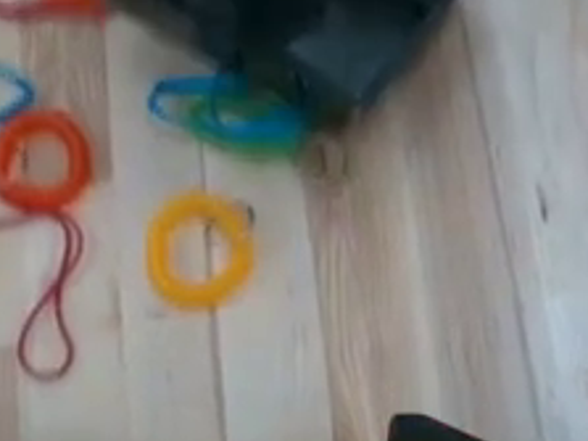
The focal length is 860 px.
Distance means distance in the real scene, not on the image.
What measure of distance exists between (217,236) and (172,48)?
0.099 metres

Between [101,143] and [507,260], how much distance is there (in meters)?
0.189

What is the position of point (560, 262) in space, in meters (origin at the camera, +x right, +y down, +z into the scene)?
(0.103, 0.018, 0.372)

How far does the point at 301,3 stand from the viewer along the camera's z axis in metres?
0.421

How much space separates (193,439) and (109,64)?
0.188 metres

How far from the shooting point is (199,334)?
0.376 metres

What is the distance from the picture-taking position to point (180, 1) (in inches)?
16.89

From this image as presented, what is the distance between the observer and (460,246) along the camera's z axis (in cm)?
37.8

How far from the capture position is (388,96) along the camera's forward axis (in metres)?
0.402

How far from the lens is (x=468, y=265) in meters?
0.375

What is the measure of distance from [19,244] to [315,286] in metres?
0.142

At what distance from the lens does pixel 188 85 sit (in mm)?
413

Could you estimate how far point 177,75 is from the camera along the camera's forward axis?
1.366ft

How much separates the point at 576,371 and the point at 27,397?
0.751 feet

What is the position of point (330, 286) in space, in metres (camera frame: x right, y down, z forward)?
(0.014, 0.029, 0.377)

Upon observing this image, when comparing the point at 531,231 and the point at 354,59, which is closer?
the point at 531,231

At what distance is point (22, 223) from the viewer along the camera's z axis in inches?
15.79

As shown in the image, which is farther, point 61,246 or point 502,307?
point 61,246

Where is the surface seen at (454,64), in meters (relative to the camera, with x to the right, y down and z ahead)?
(0.066, -0.067, 0.404)
